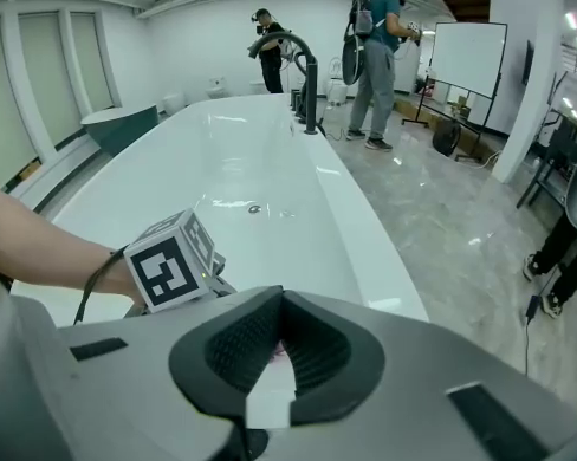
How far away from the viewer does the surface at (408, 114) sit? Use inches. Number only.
102.6
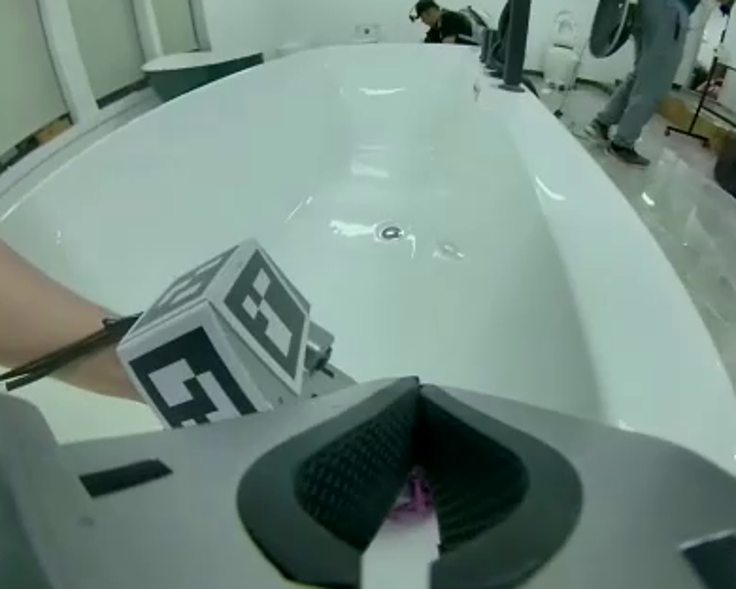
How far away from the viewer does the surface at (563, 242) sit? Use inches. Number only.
4.7
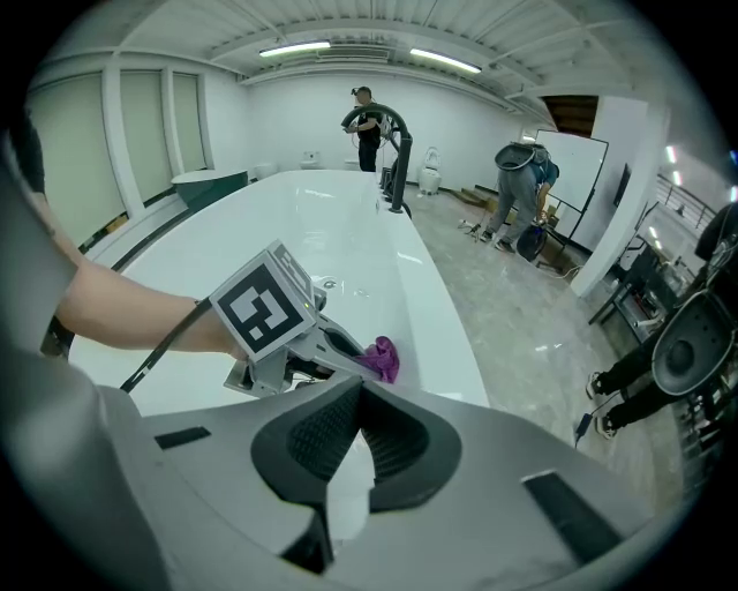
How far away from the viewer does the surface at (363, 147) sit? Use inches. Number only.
78.6
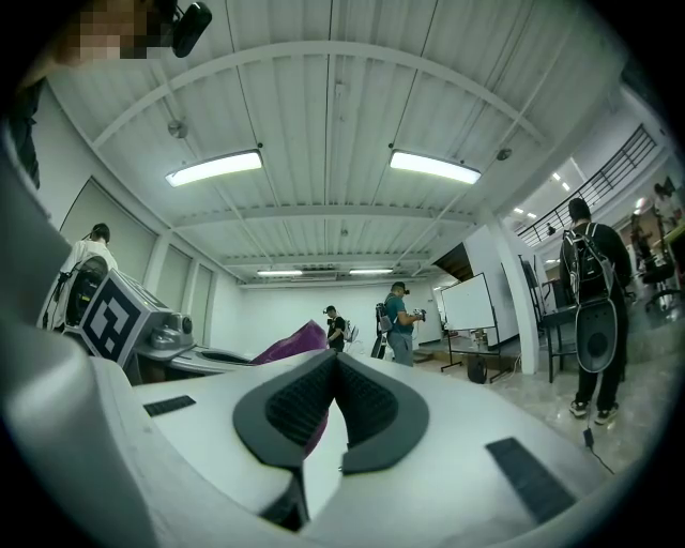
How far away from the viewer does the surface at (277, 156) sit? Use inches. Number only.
59.6
